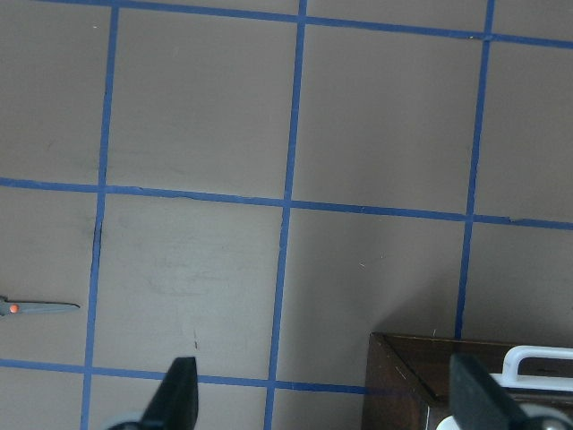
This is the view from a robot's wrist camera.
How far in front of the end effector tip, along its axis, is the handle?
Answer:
21.0 centimetres
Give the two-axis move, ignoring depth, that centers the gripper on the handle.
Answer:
right: 19.3 centimetres, then down: 11.7 centimetres
